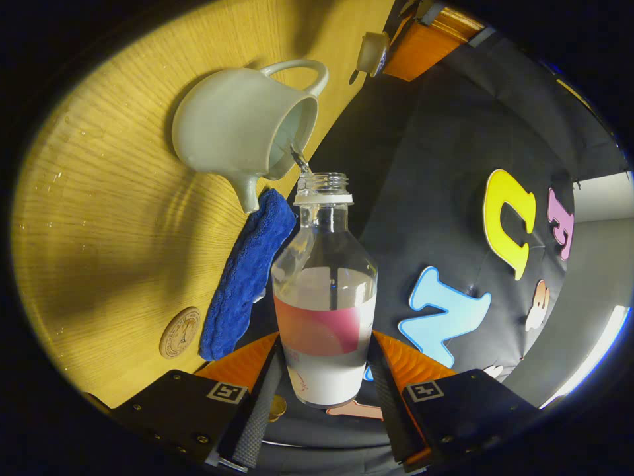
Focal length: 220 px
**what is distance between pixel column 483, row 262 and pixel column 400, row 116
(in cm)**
49.8 cm

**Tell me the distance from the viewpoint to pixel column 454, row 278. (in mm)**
421 mm

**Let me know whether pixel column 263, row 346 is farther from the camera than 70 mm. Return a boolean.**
true

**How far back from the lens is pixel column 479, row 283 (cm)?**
42.2 cm

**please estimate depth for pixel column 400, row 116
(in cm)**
43.9 cm

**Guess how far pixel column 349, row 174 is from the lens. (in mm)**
443 mm

